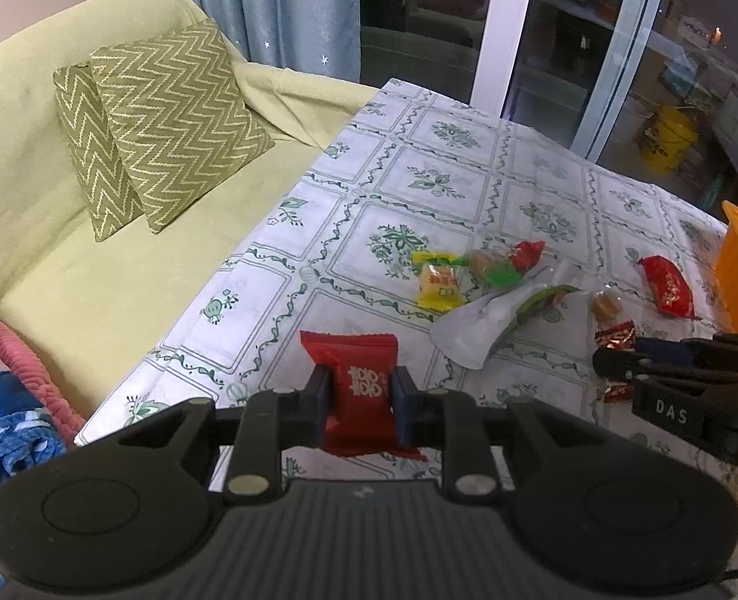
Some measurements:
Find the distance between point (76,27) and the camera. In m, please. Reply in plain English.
It's 0.491m away.
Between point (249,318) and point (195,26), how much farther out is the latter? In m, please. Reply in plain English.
0.440m behind.
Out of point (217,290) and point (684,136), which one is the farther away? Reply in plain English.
My answer is point (684,136).
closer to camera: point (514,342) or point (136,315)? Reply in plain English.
Point (514,342) is closest.
